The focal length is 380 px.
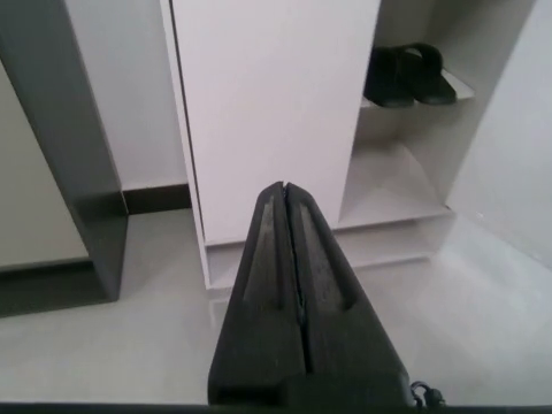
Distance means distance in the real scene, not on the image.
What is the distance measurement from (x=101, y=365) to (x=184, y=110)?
0.419 meters

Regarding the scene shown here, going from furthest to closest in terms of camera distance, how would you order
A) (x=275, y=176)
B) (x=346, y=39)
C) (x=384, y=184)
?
(x=384, y=184) > (x=275, y=176) > (x=346, y=39)

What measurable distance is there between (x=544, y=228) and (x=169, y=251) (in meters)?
0.632

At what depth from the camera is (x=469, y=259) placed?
76.3 centimetres

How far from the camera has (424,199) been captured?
0.697 m

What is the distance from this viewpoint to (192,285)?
688 millimetres

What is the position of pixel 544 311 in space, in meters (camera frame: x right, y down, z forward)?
(0.479, 0.187, 0.692)

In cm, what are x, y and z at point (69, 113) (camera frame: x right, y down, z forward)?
(-29.9, -13.6, 52.5)

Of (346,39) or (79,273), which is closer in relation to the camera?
(346,39)

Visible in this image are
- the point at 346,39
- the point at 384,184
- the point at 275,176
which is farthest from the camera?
the point at 384,184

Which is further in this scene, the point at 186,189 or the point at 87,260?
the point at 186,189

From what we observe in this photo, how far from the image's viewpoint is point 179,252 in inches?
29.30

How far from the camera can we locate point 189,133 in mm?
476

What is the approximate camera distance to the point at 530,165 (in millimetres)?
541

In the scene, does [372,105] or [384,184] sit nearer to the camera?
[372,105]

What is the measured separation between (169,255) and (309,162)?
0.364 m

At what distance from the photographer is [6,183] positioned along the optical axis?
458 millimetres

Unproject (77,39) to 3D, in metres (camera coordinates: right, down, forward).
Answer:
(-0.323, -0.273, 0.592)

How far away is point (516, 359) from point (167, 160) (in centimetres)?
71.9

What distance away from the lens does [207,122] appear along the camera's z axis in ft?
1.527

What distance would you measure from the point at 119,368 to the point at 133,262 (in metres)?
0.210

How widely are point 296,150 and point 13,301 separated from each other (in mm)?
538

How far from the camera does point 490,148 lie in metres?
0.579
